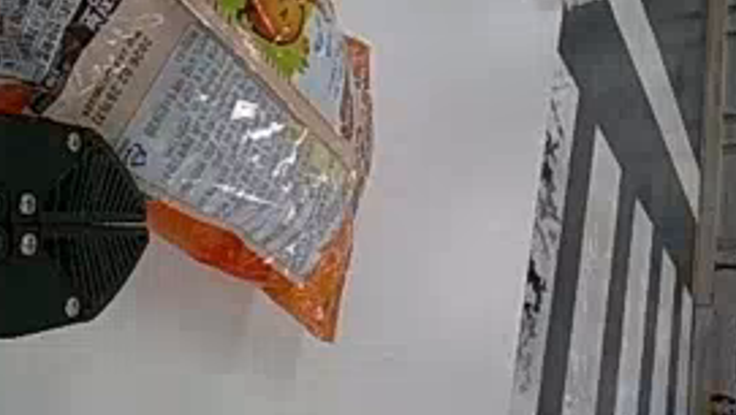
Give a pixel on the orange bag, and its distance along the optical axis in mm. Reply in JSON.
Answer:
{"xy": [248, 153], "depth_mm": 221}

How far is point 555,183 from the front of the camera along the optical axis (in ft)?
9.283

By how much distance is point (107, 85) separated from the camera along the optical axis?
0.183 meters

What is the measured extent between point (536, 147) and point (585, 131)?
2.807 metres

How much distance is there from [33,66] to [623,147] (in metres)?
4.054

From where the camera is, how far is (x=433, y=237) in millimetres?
450

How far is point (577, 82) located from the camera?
313.5cm

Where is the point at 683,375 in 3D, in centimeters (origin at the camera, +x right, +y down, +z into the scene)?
(272.3, 146.5, 524.2)

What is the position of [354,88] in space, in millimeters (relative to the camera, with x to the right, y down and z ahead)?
(-7, -56, 278)

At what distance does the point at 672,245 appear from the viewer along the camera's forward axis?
502.8cm

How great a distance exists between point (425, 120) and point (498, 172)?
0.426 ft

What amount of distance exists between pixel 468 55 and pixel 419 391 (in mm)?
278

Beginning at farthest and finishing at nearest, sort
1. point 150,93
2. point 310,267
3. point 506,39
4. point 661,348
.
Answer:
point 661,348, point 506,39, point 310,267, point 150,93

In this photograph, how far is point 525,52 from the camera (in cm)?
60.5

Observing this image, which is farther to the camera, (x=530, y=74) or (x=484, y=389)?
(x=530, y=74)

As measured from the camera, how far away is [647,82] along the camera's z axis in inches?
174.02

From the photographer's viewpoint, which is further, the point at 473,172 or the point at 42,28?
the point at 473,172

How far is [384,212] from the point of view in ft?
1.305
